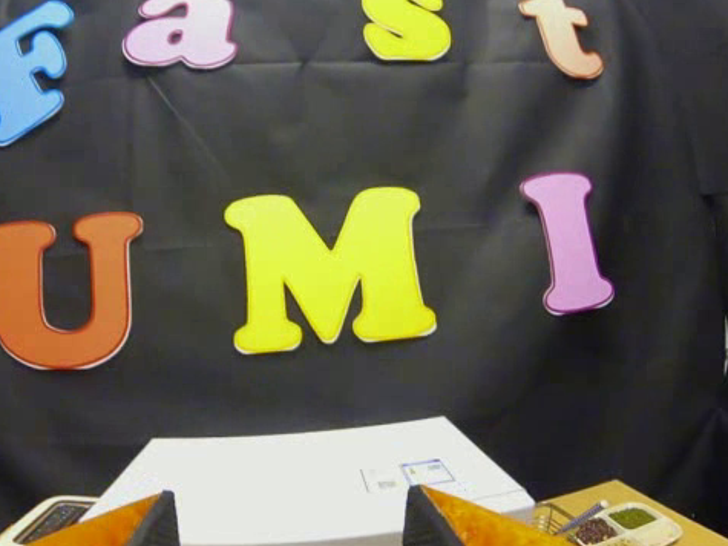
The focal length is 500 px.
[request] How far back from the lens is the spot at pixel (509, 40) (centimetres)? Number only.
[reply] 91.8
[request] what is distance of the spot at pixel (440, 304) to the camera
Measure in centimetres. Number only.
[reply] 84.5
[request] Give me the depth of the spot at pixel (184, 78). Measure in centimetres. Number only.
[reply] 78.6
